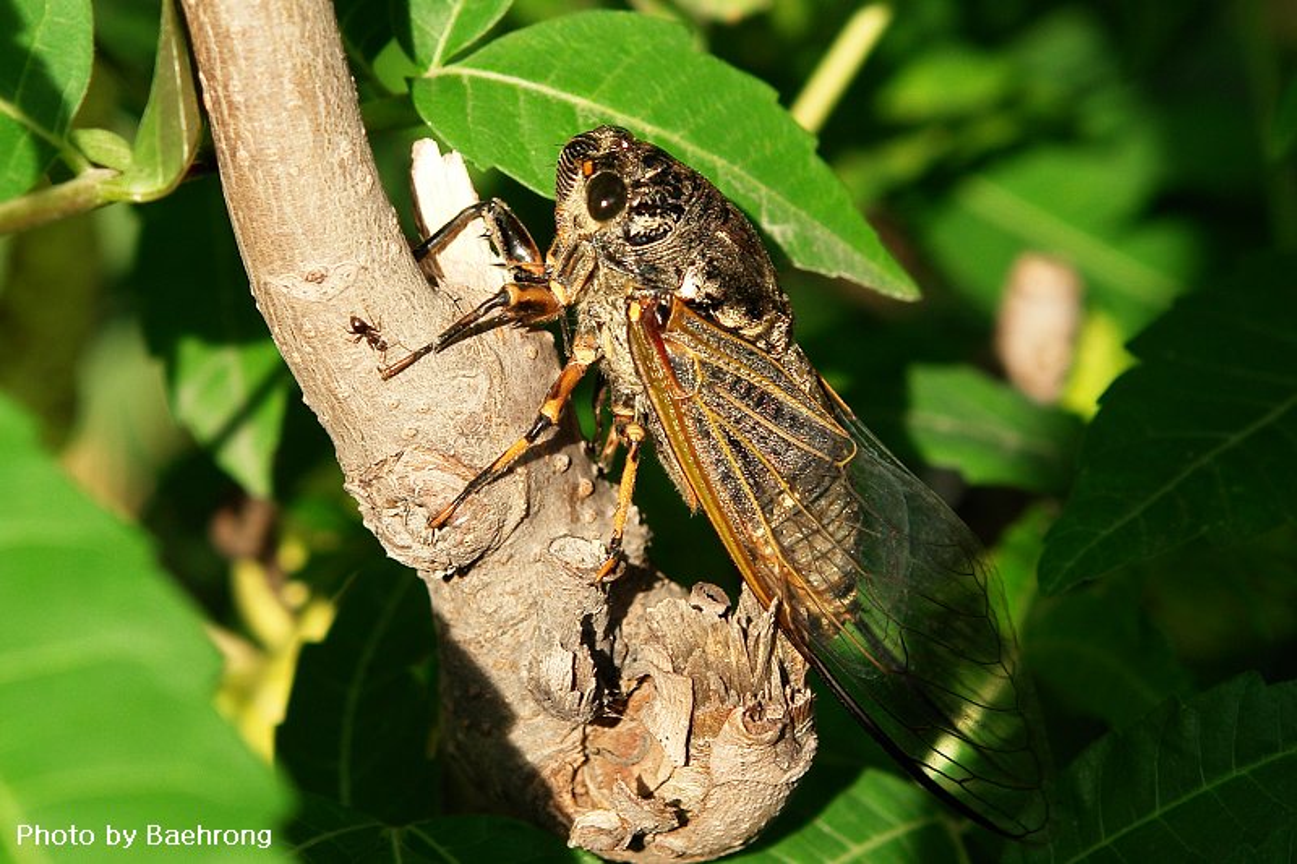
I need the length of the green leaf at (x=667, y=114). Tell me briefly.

Physically, the green leaf at (x=667, y=114) is about 1.7 inches in length.

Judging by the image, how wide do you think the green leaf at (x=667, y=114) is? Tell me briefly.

Side to side, the width of the green leaf at (x=667, y=114) is about 0.7 inches.

